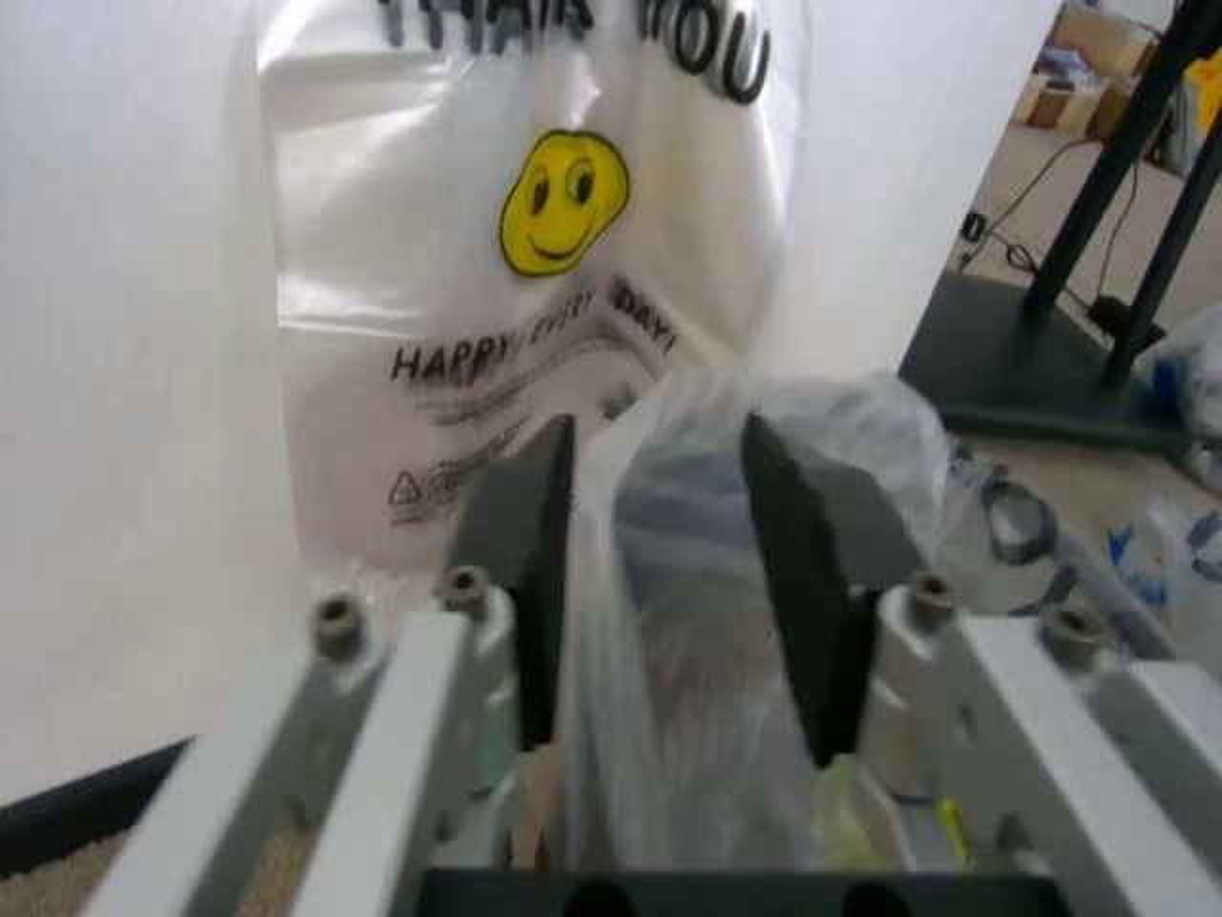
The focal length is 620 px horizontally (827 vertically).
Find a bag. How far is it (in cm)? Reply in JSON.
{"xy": [531, 199], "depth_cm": 33.0}
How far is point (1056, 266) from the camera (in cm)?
135.4
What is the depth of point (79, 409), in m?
0.297
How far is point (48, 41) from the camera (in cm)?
23.3
